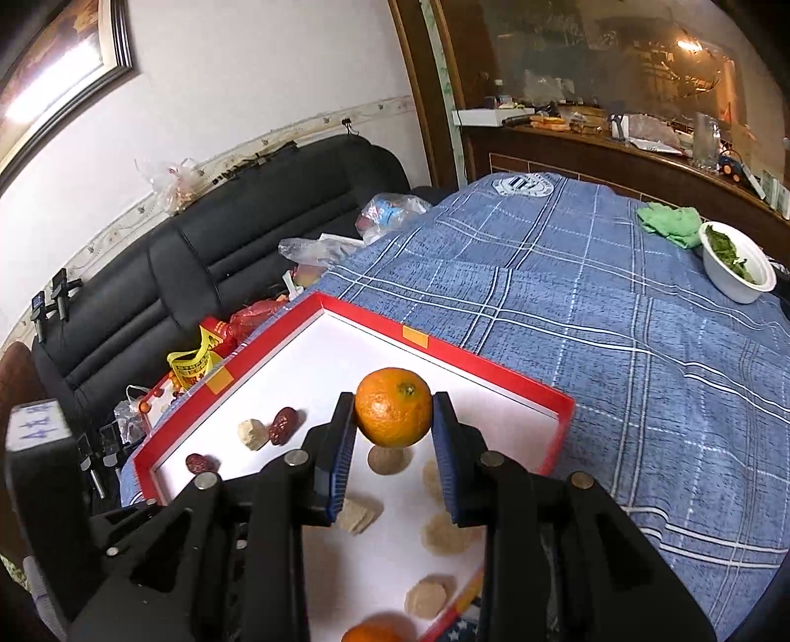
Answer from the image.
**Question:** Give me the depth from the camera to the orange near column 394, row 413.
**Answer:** Approx. 103 mm

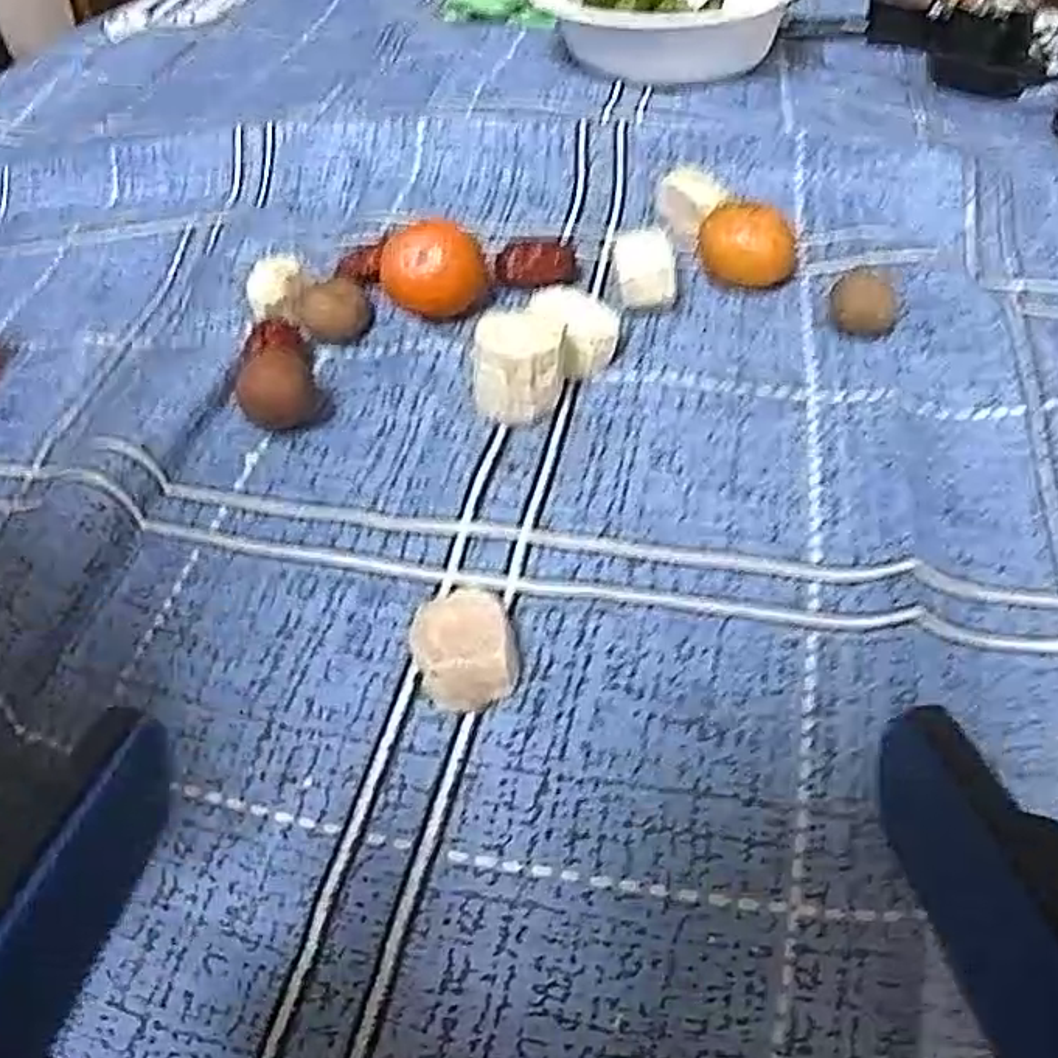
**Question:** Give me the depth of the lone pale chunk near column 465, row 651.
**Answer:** Approx. 191 mm

